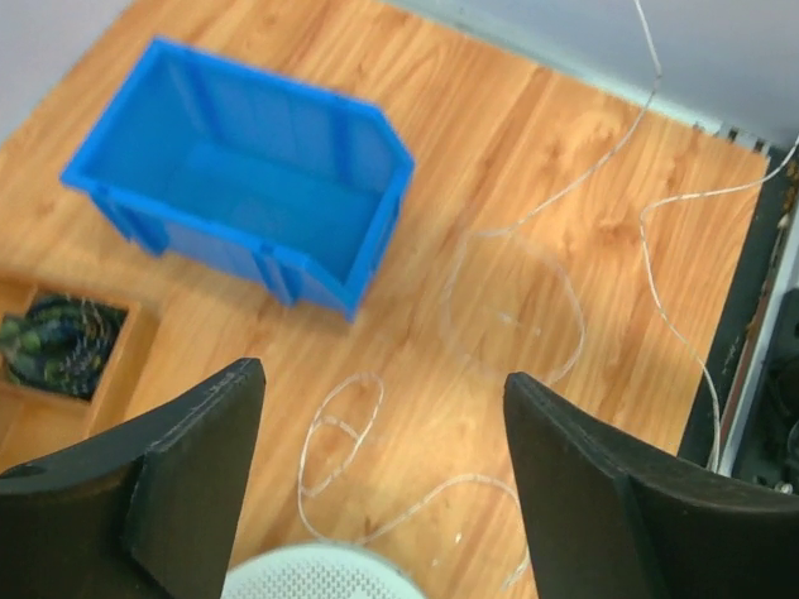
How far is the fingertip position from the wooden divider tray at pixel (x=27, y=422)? About 43.0 cm.
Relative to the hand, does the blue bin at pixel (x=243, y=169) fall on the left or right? Left.
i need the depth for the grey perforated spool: About 36.1 cm.
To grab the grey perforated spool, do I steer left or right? Left.
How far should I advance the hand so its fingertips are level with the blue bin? About 36.9 cm.
